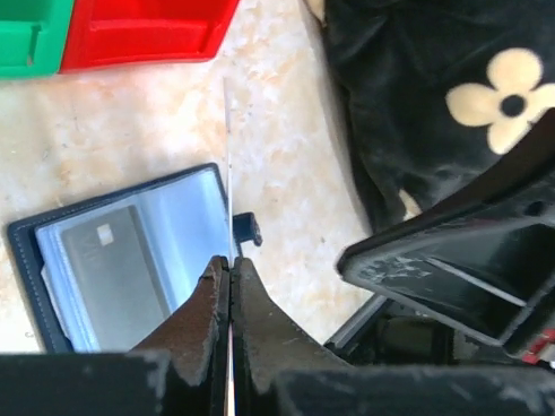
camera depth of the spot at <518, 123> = 47.7 cm
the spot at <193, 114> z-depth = 35.3 cm
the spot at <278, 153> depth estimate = 43.0 cm
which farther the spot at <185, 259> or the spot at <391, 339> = The spot at <391, 339>
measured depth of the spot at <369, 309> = 51.8 cm
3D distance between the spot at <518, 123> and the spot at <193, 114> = 31.1 cm
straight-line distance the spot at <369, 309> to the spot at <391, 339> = 3.8 cm
